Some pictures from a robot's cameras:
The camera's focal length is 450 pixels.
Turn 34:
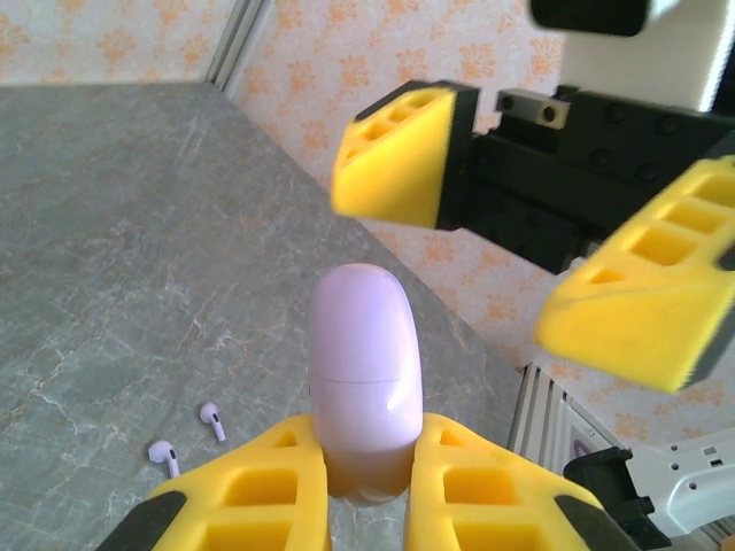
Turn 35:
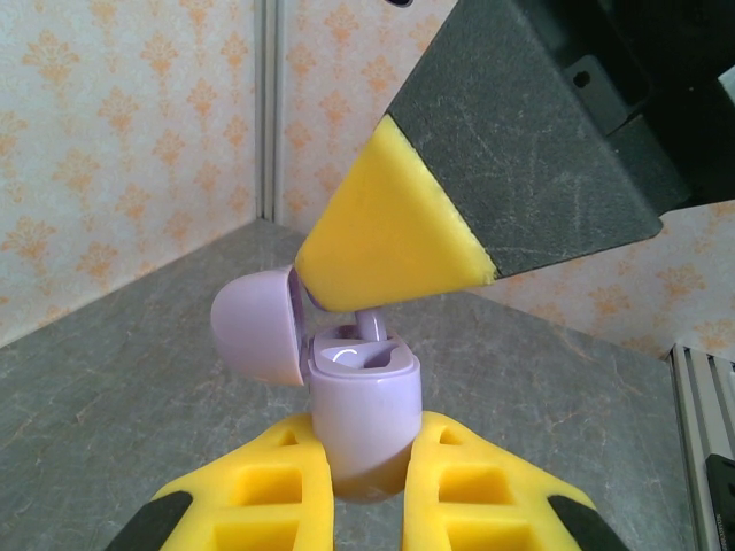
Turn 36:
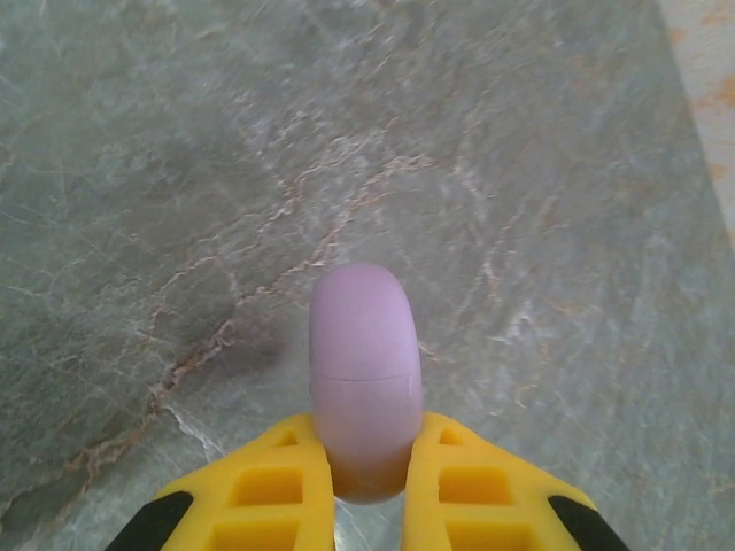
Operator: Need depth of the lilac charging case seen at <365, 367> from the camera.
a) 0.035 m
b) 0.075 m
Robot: b
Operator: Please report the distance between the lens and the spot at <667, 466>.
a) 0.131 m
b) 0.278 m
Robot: b
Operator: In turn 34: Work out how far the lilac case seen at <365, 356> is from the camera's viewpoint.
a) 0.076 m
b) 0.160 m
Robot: a
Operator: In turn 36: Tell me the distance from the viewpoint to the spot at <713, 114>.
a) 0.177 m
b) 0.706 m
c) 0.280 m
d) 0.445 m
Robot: d
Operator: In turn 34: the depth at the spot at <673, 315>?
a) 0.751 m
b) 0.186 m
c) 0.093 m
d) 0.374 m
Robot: c
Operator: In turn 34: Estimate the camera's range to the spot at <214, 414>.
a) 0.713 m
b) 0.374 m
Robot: b
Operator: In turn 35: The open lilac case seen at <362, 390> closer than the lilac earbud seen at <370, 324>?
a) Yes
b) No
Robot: a
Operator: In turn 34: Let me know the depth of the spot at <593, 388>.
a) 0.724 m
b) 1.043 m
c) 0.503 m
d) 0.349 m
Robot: a
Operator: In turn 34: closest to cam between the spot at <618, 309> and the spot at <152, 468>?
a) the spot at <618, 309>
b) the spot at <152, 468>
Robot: a
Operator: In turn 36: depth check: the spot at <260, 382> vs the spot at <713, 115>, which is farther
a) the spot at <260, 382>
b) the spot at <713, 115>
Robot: b
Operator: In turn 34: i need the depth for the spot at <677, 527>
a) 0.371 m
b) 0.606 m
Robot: a
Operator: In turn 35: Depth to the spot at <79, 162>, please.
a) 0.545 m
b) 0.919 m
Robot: a
